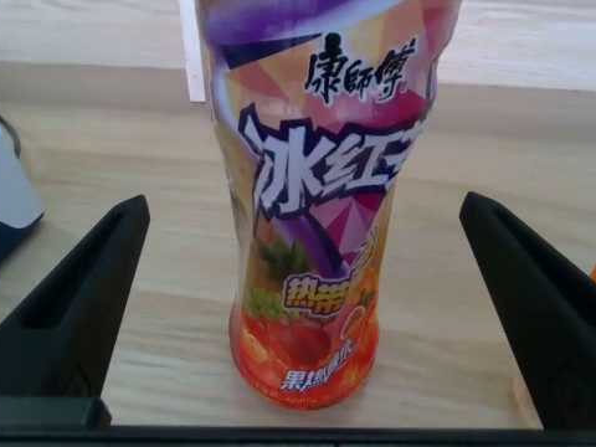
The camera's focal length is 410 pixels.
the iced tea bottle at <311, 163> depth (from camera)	0.092 m
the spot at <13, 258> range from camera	0.235 m
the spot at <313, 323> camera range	0.132 m
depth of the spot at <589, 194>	0.308 m
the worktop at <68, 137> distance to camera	0.363 m
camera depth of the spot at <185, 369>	0.183 m
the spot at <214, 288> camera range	0.222 m
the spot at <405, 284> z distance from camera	0.229 m
